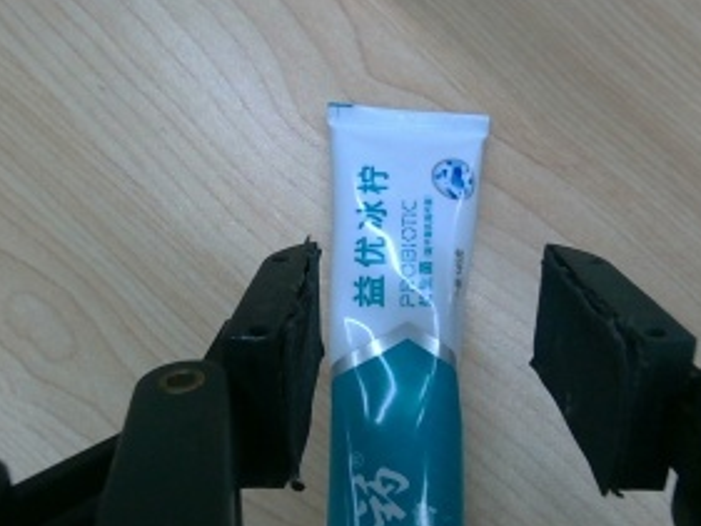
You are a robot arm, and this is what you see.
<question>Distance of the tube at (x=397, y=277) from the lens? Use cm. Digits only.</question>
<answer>13.6</answer>
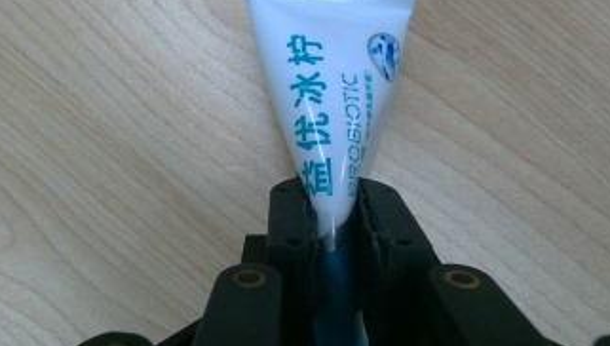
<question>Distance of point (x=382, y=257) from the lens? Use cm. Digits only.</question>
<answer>7.7</answer>
